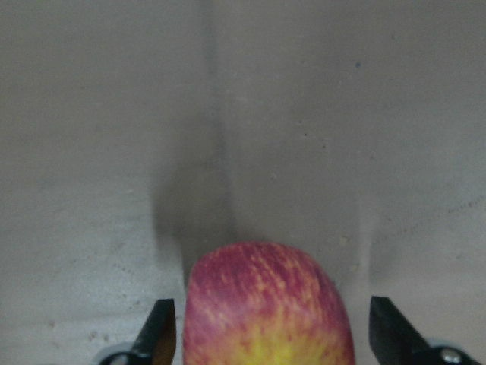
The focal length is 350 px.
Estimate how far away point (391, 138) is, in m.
0.16
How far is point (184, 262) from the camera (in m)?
0.16
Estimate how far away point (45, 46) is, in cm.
14.5
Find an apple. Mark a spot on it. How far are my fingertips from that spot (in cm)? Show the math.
Where the fingertips would meet: at (270, 309), depth ≈ 16.0 cm
Apple: at (263, 304), depth ≈ 10.6 cm
Forward = object depth − fingertip depth = 10.6 − 16.0 = -5.4 cm
Right of the fingertips ≈ -0.6 cm
Down from the fingertips ≈ -2.1 cm
Total distance = √(forward² + right² + down²) = √((-5.4)² + (-0.6)² + (-2.1)²) = 5.8 cm
